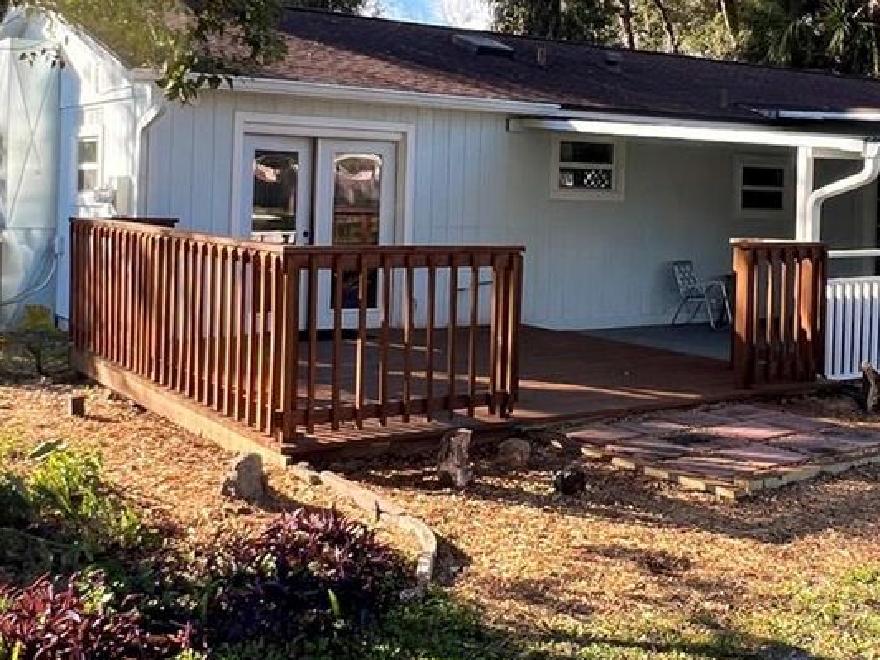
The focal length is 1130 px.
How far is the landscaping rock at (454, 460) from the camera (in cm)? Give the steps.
Endpoints: (455, 429), (455, 490)
Real size ≈ 33.6 cm
Size in pixels = 490 - 429 = 61 px
Depth = focal length · real size / size in pixels = 1130 · 33.6 / 61 = 622.4 cm
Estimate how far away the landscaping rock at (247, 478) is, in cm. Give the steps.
Endpoints: (250, 452), (250, 504)
Real size ≈ 26.2 cm
Size in pixels = 504 - 452 = 52 px
Depth = focal length · real size / size in pixels = 1130 · 26.2 / 52 = 569.3 cm
